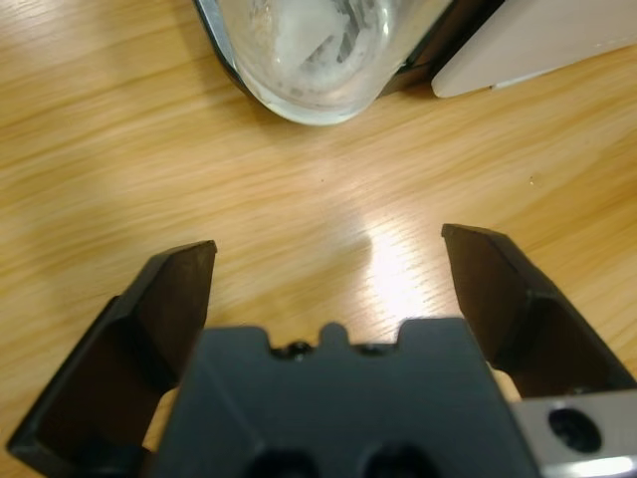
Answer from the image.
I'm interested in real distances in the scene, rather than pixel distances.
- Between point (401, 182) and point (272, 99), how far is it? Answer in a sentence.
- A string stretched from point (272, 99) to point (401, 182) would measure 79mm.
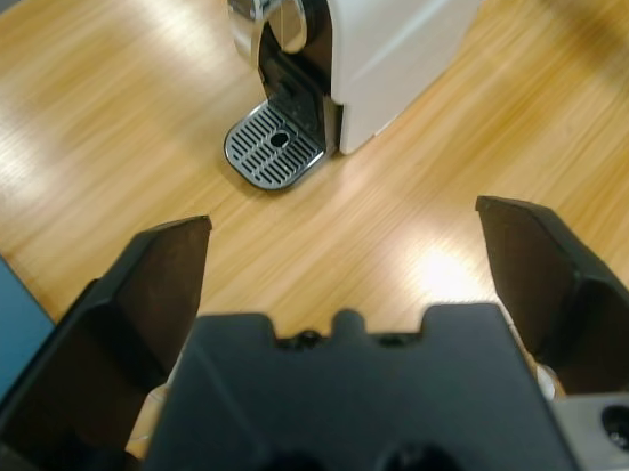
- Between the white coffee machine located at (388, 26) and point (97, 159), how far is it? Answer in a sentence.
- A string stretched from point (97, 159) to the white coffee machine located at (388, 26) would measure 312mm.
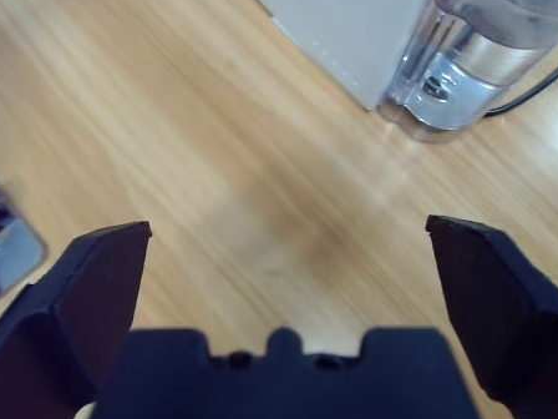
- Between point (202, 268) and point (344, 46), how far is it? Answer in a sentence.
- A string stretched from point (344, 46) to point (202, 268) would measure 199mm.
